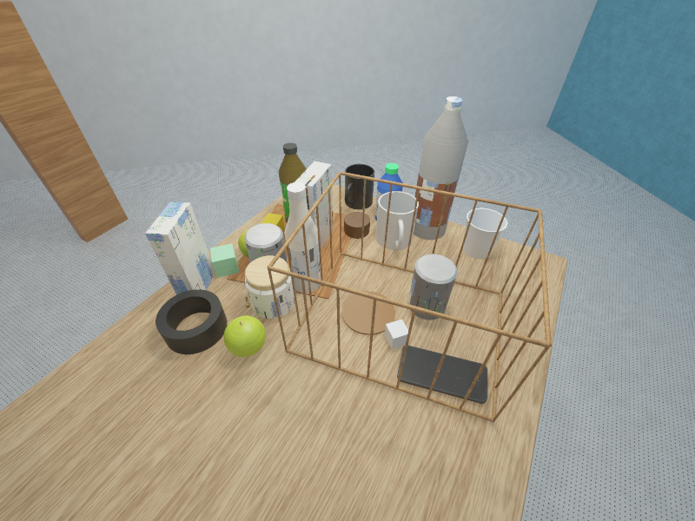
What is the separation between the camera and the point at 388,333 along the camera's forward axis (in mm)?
614

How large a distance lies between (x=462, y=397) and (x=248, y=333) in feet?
1.178

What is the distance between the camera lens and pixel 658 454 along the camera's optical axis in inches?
53.13

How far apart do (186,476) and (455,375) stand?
0.424 meters

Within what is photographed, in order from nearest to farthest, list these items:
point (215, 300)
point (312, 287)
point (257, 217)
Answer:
1. point (215, 300)
2. point (312, 287)
3. point (257, 217)

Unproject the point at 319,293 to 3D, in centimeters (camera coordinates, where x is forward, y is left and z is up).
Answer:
(70.4, 5.7, -6.8)

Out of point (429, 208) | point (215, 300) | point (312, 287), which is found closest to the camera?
point (215, 300)

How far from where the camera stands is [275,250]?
67.0cm

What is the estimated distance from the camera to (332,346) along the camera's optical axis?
0.624m

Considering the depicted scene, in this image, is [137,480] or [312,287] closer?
[137,480]

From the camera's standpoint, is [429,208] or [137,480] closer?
[137,480]

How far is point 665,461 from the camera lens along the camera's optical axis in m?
1.332

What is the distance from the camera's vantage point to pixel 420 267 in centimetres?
61.0

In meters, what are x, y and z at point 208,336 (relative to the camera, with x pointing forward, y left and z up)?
(0.603, 0.242, -0.132)

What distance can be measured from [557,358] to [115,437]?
69.65 inches

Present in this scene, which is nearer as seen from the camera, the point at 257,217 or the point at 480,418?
the point at 480,418

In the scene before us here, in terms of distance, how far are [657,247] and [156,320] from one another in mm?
2845

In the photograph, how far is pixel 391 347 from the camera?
618 mm

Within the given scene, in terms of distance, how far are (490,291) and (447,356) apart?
7.61 inches

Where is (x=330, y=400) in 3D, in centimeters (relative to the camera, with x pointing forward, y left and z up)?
(55.3, 2.7, -22.3)

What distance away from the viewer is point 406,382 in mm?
568

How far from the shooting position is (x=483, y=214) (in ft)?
2.583

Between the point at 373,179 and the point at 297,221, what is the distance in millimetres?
160
